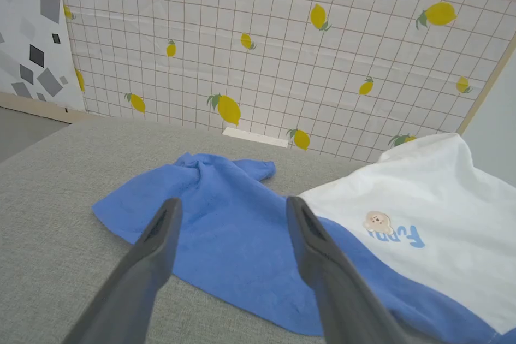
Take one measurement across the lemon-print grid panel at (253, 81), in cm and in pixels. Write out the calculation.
Physical size ≈ 125.3 cm
Endpoints: (83, 81), (487, 81)
Size in the image = 487 - 83 = 404 px
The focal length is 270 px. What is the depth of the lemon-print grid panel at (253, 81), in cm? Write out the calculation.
Distance = focal length · physical size / size in the image = 270 · 125.3 / 404 = 83.7 cm
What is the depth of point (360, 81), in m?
0.754
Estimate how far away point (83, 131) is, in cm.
38.0
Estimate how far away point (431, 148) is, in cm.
30.5
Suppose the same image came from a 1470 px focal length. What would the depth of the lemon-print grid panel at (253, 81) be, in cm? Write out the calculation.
Distance = focal length · physical size / size in the image = 1470 · 125.3 / 404 = 455.9 cm
